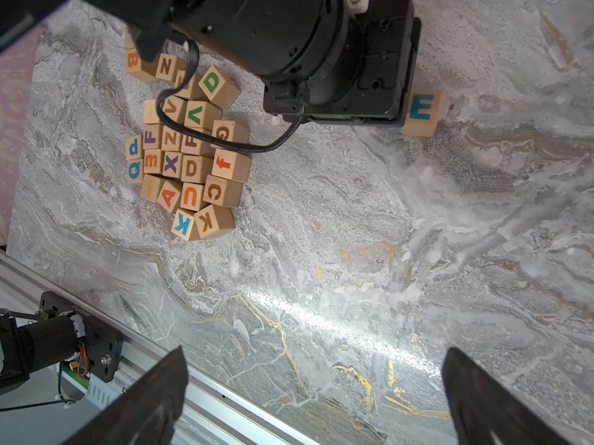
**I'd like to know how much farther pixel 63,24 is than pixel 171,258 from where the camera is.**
0.105 metres

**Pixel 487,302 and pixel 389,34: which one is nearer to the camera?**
pixel 389,34

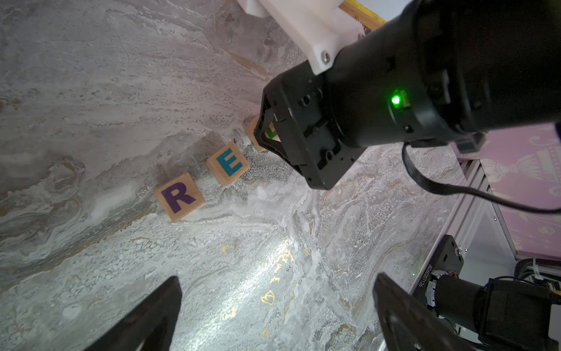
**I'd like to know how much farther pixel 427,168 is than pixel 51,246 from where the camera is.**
0.220 metres

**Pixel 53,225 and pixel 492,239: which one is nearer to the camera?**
pixel 53,225

